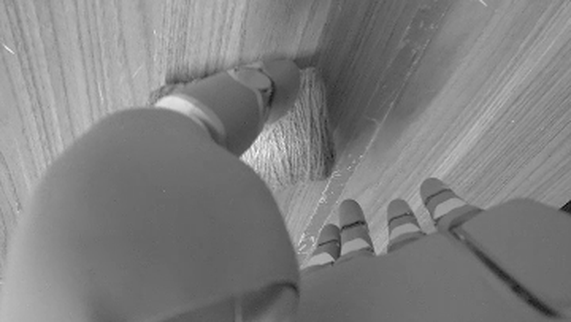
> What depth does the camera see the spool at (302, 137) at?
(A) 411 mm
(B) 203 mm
B
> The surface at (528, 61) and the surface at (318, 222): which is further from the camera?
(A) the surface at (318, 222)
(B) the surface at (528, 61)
A
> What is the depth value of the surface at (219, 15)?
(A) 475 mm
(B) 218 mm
B
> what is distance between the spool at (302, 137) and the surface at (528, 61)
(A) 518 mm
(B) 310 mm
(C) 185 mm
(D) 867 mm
C
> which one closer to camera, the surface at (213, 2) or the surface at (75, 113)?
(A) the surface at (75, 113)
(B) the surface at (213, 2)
B
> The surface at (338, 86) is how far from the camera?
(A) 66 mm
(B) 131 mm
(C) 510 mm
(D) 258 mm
D
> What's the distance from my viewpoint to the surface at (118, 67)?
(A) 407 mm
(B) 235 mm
B
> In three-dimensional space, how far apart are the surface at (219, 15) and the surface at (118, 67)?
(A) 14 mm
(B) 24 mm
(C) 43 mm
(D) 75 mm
D
